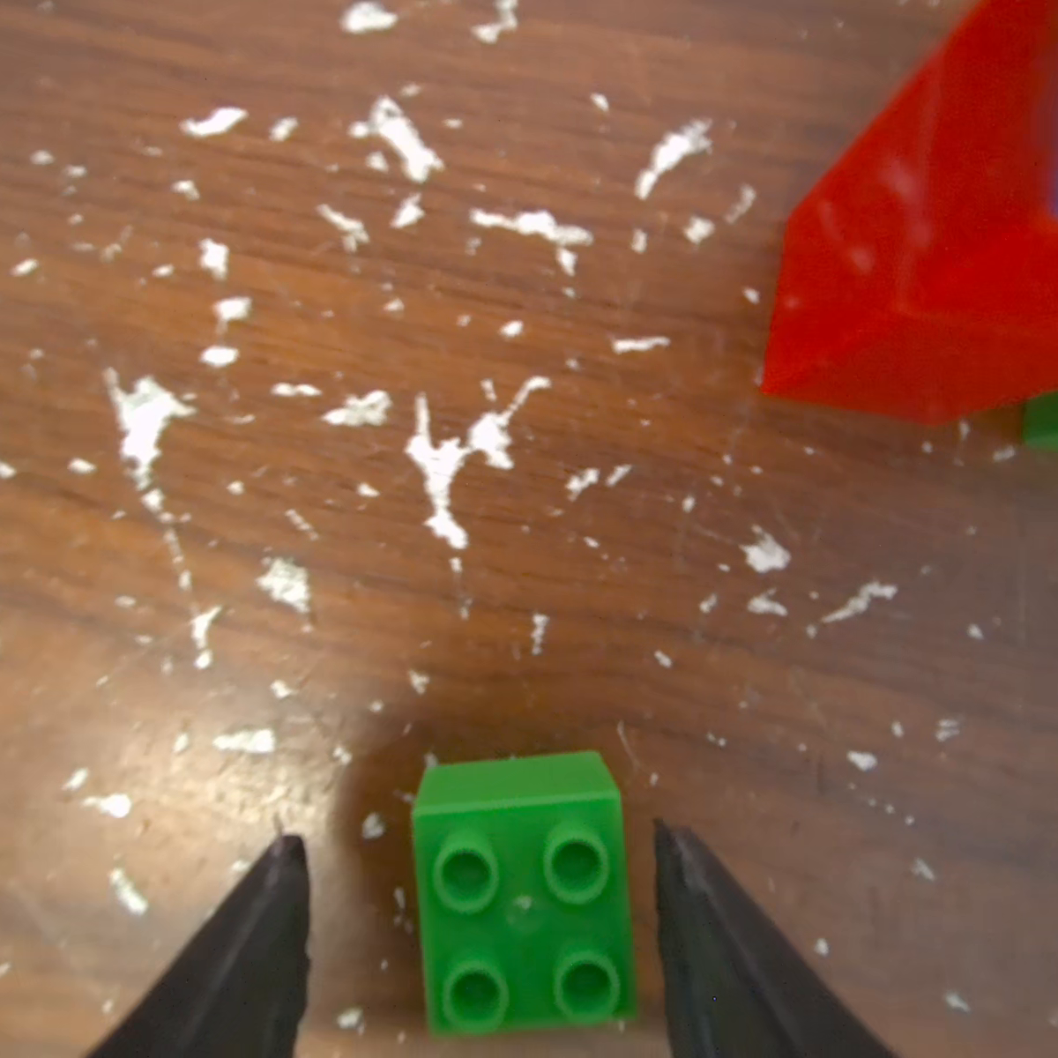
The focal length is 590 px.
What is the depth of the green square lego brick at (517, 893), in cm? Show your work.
Real span: about 3.1 cm
Edges: (418, 902), (627, 885)
Span in the image = sqrt((627 - 418)^2 + (902 - 885)^2) = 210 px
Distance = focal length * real span / span in the image = 590 * 3.1 / 210 = 8.7 cm
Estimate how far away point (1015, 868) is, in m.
0.103
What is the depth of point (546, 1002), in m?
0.089
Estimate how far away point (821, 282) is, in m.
0.094
